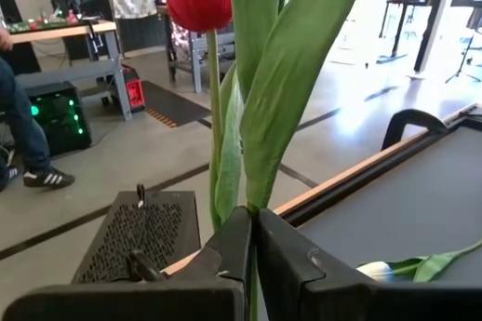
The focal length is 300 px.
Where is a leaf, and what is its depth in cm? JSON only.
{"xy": [310, 21], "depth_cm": 8.9}
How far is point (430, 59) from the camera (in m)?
3.497
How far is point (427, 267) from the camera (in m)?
0.333
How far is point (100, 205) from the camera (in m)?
1.785
